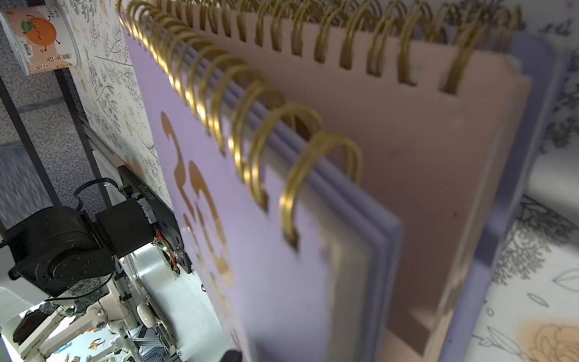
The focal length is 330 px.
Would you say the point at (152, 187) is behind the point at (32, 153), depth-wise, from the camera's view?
no
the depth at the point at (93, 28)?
about 357 mm
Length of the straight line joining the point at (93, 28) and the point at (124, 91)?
about 71 mm
